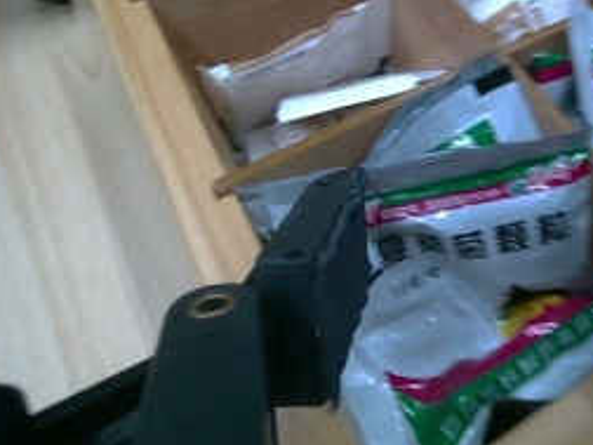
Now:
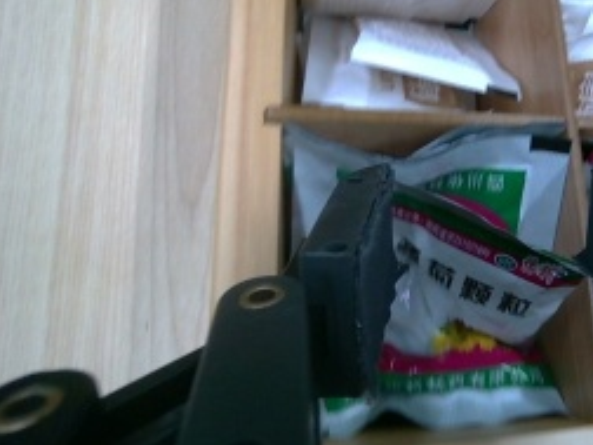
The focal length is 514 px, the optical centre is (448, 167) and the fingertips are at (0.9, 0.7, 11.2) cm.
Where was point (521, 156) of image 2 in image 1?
[475, 107]
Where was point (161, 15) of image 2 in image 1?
[109, 211]
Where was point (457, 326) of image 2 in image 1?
[516, 295]
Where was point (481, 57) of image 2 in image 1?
[403, 73]
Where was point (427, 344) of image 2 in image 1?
[498, 335]
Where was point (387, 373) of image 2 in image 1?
[473, 381]
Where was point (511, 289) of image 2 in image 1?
[539, 210]
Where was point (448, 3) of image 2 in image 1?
[350, 48]
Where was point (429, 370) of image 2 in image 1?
[514, 353]
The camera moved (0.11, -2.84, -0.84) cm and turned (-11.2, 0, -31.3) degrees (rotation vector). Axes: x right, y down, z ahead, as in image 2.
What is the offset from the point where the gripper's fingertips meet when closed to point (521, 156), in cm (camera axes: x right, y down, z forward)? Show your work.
In image 1: (475, 107)
Lens distortion: small
Without the rotation = (475, 107) rotated by (11.2, 0, 31.3) degrees = (532, 31)
Shift in y = 31 − 156 = -125 px
Pixels from centre = 31 − 167 = -136 px
Depth = (focal length × move down − pixels from centre × move ahead) ÷ shift = (514 × (-2.84) − (-136) × (-0.84)) ÷ (-125) = (-1459.76 − 114.24) ÷ (-125) = -1574 ÷ (-125) = 12.6 cm
Right of the camera = (x − centre x) × depth ÷ focal length = (521 − 448) × 12.6 ÷ 514 = 1.8 cm
Down from the camera = (y − centre y) × depth ÷ focal length = (156 − 167) × 12.6 ÷ 514 = -0.3 cm
From the fingertips = (right, down, depth) − fingertips = (1.8, -0.3, 12.6) − (0.9, 0.7, 11.2) = (0.9, -1.0, 1.4) cm
Between the fingers? no
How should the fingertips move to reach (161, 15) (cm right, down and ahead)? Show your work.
In image 1: (109, 211)
Lens distortion: small
Without the rotation = (109, 211) rotated by (11.2, 0, 31.3) degrees = (151, -75)
Shift in y = -75 − 15 = -90 px
Pixels from centre = -75 − 167 = -242 px
Depth = (focal length × move down − pixels from centre × move ahead) ÷ shift = (514 × (-2.84) − (-242) × (-0.84)) ÷ (-90) = (-1459.76 − 203.28) ÷ (-90) = -1663.04 ÷ (-90) = 18.5 cm
Right of the camera = (x − centre x) × depth ÷ focal length = (161 − 448) × 18.5 ÷ 514 = -10.3 cm
Down from the camera = (y − centre y) × depth ÷ focal length = (15 − 167) × 18.5 ÷ 514 = -5.5 cm
From the fingertips = (right, down, depth) − fingertips = (-10.3, -5.5, 18.5) − (0.9, 0.7, 11.2) = (-11.2, -6.2, 7.3) cm
Between the fingers? no
